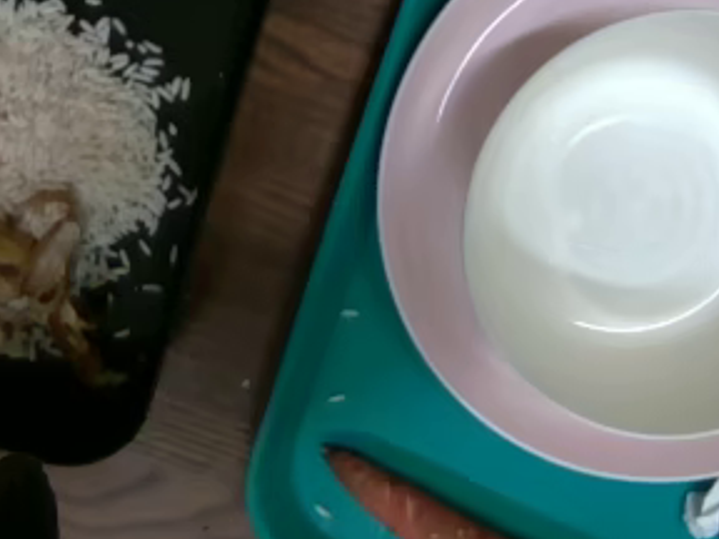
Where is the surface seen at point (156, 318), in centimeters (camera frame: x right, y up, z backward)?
(-6.8, -1.6, -27.6)

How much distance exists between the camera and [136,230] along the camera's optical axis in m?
0.27

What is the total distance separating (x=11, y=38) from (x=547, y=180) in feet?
0.57

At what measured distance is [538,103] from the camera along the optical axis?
0.818ft

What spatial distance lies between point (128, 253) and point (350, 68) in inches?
3.73

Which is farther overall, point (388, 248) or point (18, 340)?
point (18, 340)

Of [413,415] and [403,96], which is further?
[413,415]

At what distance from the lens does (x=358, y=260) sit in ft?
0.88

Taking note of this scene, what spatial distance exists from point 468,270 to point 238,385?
0.313 feet

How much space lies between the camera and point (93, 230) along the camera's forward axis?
0.27 m

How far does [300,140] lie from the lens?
264mm

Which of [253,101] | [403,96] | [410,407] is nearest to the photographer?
[403,96]

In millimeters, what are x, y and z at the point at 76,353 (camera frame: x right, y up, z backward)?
(-94, -27, -275)

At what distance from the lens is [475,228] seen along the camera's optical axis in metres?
0.25

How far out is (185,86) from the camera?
0.26 m

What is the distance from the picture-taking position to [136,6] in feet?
0.82

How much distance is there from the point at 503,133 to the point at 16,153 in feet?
0.49

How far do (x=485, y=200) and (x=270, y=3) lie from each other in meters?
0.09

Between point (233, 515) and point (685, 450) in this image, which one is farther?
point (233, 515)

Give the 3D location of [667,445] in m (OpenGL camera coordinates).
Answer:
(0.103, -0.058, -0.269)

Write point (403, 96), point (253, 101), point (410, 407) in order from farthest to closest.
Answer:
point (410, 407) → point (253, 101) → point (403, 96)

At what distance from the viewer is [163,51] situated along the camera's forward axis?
255 mm

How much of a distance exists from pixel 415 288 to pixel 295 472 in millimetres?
83
